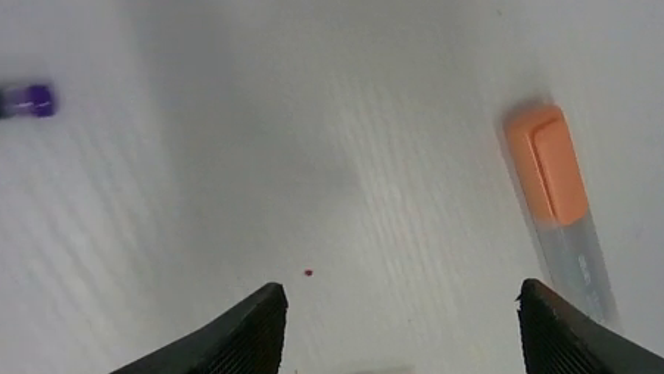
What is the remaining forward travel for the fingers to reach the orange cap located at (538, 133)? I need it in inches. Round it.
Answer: 3 inches
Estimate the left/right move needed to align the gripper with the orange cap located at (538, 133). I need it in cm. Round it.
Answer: 5 centimeters right
